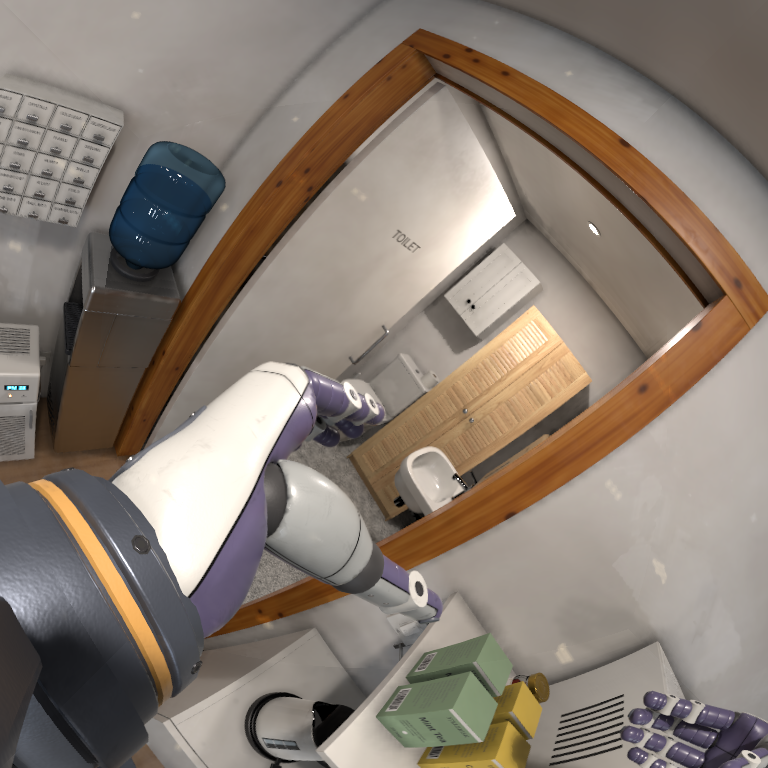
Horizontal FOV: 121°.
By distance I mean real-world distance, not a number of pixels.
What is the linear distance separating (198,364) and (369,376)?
2.045 metres

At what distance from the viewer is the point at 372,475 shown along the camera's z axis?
2.691 metres

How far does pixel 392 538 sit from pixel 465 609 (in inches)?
8.36

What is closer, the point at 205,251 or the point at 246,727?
the point at 246,727

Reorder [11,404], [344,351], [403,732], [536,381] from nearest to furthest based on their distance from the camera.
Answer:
[403,732]
[11,404]
[344,351]
[536,381]

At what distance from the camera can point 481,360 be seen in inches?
89.90

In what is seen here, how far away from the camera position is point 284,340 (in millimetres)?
1391

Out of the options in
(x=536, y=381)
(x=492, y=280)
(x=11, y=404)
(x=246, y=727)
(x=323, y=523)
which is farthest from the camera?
(x=492, y=280)

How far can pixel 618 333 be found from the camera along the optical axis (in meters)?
2.168

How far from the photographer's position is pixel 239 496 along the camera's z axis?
3.04 inches

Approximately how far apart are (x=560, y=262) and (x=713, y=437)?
7.658 feet

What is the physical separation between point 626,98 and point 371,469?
2627 millimetres

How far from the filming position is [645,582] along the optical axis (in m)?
0.438

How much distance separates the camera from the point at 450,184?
109.9 cm

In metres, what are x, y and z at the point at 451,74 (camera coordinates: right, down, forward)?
(0.169, -0.777, 0.666)

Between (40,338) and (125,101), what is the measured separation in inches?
39.20

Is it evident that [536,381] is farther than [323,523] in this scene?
Yes

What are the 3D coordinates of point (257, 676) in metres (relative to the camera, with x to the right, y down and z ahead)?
(-0.282, 0.652, 0.588)

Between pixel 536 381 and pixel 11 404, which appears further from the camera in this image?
pixel 536 381

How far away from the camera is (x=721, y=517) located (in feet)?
1.242

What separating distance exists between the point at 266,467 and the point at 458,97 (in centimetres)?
171.6

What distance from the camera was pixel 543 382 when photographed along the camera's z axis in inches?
82.39

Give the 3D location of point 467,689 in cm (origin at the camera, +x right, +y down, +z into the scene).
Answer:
(9.4, 34.4, 29.9)
